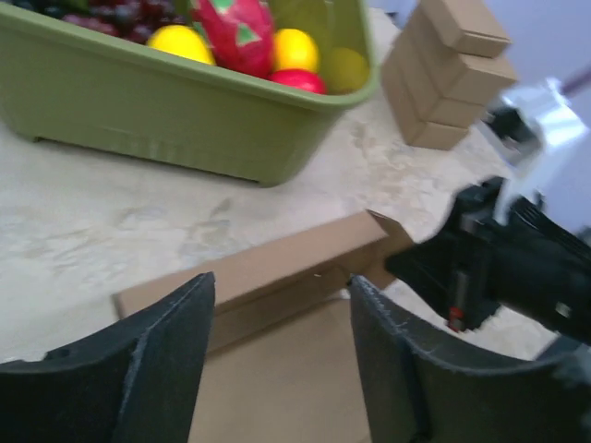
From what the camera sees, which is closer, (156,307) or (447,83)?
(156,307)

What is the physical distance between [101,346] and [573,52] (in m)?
0.753

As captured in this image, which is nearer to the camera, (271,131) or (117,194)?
(271,131)

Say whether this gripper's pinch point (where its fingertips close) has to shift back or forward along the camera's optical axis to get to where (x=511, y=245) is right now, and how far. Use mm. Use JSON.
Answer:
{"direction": "forward", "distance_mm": 68}

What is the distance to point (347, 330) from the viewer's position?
0.389m

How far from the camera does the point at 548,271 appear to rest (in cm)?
20.1

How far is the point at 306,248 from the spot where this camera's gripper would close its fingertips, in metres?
0.112

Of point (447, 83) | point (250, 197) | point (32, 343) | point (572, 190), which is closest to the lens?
point (32, 343)

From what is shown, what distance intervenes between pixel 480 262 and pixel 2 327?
358 millimetres

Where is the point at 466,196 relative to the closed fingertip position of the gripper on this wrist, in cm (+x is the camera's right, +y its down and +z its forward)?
(11.2, -4.2, 7.6)

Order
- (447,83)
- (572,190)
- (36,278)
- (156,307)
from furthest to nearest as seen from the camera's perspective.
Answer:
(572,190), (447,83), (36,278), (156,307)

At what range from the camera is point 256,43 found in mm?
407

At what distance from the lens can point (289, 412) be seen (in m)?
0.328

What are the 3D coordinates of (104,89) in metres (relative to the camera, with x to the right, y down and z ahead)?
(-0.157, -0.108, 0.284)

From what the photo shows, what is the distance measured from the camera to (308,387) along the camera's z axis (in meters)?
0.345

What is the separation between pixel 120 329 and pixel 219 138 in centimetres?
27.6

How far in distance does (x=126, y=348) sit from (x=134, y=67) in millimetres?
250

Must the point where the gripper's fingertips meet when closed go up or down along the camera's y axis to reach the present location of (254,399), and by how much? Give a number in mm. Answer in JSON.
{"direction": "down", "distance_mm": 133}

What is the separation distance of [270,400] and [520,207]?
26.0 centimetres

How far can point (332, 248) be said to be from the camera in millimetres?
267

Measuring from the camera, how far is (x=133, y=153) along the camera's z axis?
0.366 m

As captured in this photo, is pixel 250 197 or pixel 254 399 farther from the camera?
pixel 250 197

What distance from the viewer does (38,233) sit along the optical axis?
0.325 meters

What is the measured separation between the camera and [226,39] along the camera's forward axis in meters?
0.399

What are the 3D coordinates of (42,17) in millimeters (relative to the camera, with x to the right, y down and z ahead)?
(-168, -134, 231)

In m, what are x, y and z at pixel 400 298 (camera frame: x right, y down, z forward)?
(0.119, 0.089, 0.433)

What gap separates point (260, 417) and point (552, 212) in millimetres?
628
